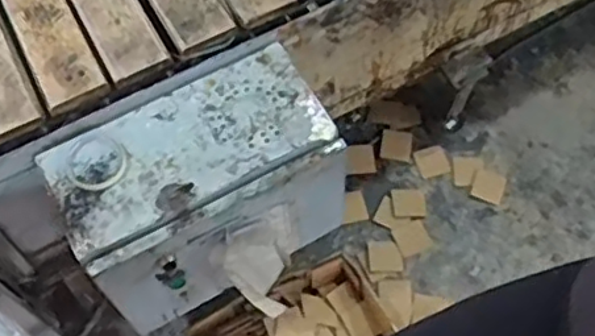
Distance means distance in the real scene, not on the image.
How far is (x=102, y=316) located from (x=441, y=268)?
699 millimetres

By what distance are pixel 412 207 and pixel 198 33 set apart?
704 mm

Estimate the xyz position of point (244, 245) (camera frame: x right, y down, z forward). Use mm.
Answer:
(-84, 122, 1163)

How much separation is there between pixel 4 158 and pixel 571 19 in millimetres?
1343

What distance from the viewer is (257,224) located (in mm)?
1138

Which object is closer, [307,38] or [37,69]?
[37,69]

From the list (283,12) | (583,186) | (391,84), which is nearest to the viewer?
(283,12)

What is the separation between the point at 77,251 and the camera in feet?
3.239

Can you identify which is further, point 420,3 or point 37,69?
point 420,3

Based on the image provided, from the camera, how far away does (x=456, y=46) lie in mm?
1460

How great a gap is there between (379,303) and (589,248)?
48.3 cm

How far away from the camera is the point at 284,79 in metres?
1.107

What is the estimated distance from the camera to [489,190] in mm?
1622

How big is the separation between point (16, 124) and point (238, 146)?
0.314 meters

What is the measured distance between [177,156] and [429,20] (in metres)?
0.558

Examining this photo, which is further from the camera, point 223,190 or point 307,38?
point 307,38

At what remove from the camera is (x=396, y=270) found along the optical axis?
5.056ft

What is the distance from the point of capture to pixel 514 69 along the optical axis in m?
1.733

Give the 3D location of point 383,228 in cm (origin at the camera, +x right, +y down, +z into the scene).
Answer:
(18.2, 12.8, 158.3)

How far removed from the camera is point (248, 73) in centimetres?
111.5

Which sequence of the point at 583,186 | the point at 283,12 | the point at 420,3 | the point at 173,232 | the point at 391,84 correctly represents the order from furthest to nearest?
the point at 583,186 → the point at 391,84 → the point at 420,3 → the point at 283,12 → the point at 173,232

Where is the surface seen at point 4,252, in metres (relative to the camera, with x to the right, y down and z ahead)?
(-0.495, 0.142, 1.237)

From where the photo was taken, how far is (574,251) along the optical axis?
61.80 inches
